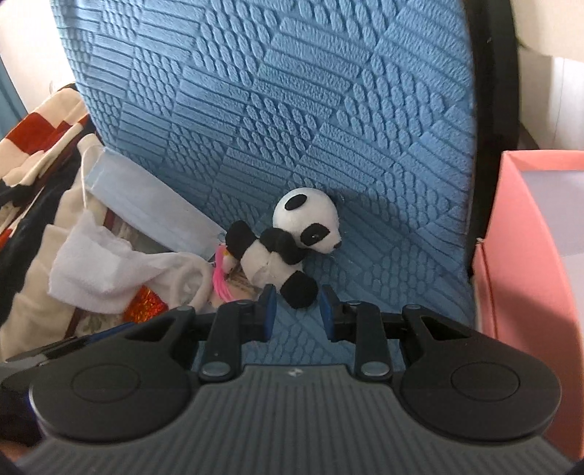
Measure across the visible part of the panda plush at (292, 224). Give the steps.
True size ≈ 10.0 cm
Edge pixels: (259, 287), (312, 188)
Size in the image = √((312 − 259)² + (287 − 188)²) = 112 px
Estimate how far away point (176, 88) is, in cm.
19.0
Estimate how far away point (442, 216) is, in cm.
19.5
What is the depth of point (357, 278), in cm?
23.5
